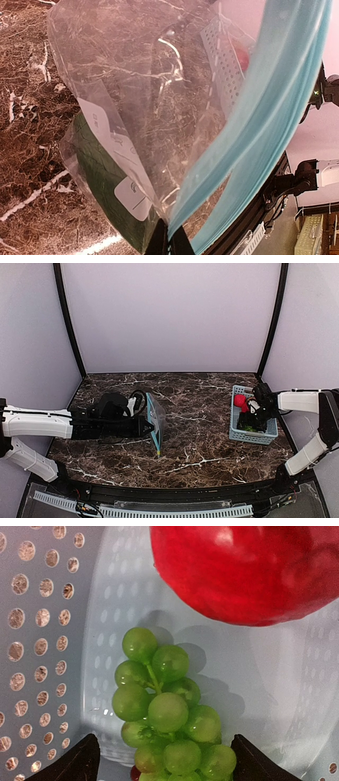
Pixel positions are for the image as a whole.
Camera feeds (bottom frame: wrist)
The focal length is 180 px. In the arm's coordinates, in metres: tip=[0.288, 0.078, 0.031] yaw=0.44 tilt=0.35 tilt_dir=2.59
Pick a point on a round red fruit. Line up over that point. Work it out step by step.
Round red fruit: at (249, 568)
Going straight down, the gripper lands at: (165, 746)
Gap right in the picture ≈ 0.029 m
Gap up in the picture ≈ 0.080 m
Picture right, in the arm's axes = (cos(yaw), sin(yaw)) = (cos(0.44), sin(0.44)) = (0.905, 0.426)
Picture up, in the arm's axes = (-sin(yaw), cos(yaw)) = (-0.426, 0.905)
Move = gap right × picture right + gap up × picture up = 0.029 × (0.905, 0.426) + 0.080 × (-0.426, 0.905) = (-0.008, 0.085) m
New position = tip + move = (0.288, 0.078) + (-0.008, 0.085) = (0.280, 0.163) m
Distance to move = √((-0.008)² + 0.085²) = 0.085 m
Lined up before the move (within 0.02 m)? 0.085 ≥ 0.02, so no
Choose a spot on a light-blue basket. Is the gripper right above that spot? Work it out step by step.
Light-blue basket: at (42, 632)
Going straight down, the gripper lands at: (165, 746)
Gap right in the picture ≈ -0.059 m
Gap up in the picture ≈ 0.065 m
Picture right, in the arm's axes = (cos(yaw), sin(yaw)) = (cos(0.44), sin(0.44)) = (0.905, 0.426)
Picture up, in the arm's axes = (-sin(yaw), cos(yaw)) = (-0.426, 0.905)
Move = gap right × picture right + gap up × picture up = -0.059 × (0.905, 0.426) + 0.065 × (-0.426, 0.905) = (-0.081, 0.034) m
New position = tip + move = (0.288, 0.078) + (-0.081, 0.034) = (0.207, 0.112) m
Distance to move = √((-0.081)² + 0.034²) = 0.088 m
Lined up (within 0.02 m)? 0.088 ≥ 0.02, so no
